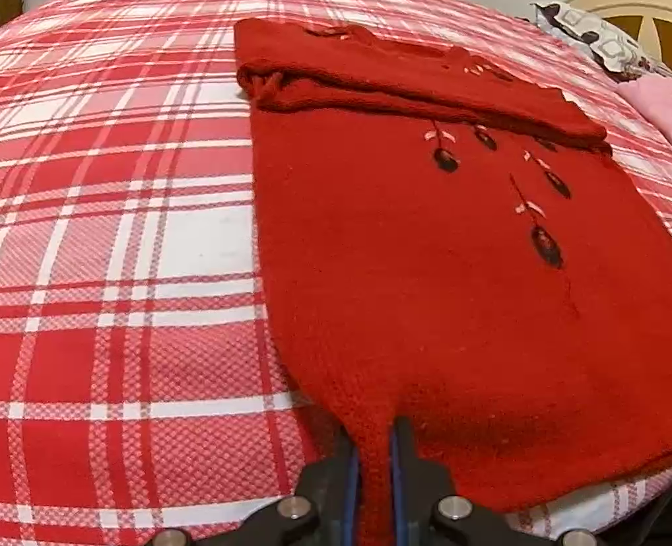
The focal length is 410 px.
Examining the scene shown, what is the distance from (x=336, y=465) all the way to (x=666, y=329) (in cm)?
24.9

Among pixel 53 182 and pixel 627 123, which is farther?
pixel 627 123

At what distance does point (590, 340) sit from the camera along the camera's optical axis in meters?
0.183

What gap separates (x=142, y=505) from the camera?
0.112 metres

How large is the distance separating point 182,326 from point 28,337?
0.246ft

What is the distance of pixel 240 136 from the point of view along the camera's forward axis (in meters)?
0.246

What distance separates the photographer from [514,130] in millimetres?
332

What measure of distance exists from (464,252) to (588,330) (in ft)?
0.271

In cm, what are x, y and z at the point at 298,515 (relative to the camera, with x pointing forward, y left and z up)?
(7.1, 0.9, -4.8)

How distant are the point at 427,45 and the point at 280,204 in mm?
452

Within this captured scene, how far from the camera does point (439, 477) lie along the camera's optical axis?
8.4cm

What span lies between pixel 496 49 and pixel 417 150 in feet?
1.777

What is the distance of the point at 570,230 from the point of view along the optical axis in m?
0.242

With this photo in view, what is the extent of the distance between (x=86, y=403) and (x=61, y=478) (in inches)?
1.24

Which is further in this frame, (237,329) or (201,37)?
(201,37)

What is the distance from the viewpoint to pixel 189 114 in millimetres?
261

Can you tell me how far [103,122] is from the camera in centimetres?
24.3

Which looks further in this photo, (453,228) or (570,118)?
(570,118)

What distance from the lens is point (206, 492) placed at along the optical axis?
0.120 m

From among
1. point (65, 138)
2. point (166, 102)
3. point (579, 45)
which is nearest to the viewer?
point (65, 138)

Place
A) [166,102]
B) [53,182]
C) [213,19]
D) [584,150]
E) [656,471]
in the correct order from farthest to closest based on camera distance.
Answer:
[213,19] → [584,150] → [166,102] → [53,182] → [656,471]

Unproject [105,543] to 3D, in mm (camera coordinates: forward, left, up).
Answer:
(101, 85, -89)

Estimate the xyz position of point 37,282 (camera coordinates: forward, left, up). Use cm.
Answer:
(15.4, 14.2, 0.1)
